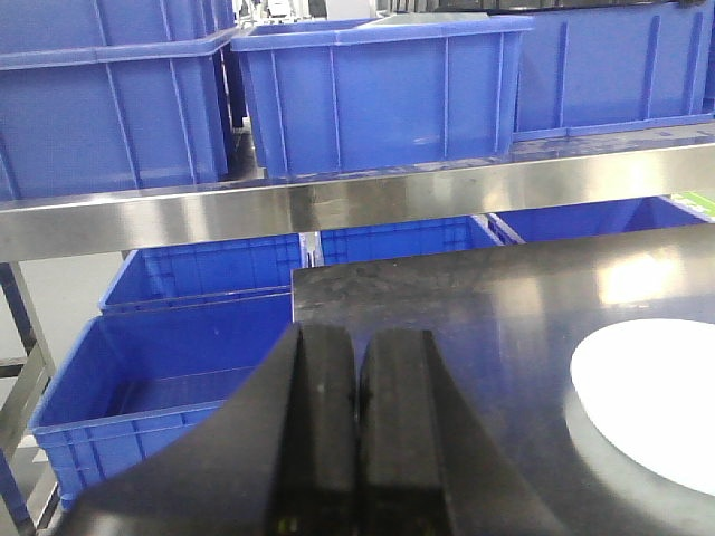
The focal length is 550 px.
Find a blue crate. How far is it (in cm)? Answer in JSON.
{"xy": [142, 376], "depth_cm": 123.3}
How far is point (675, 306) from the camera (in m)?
0.527
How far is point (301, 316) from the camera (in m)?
0.560
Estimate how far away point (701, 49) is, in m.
0.792
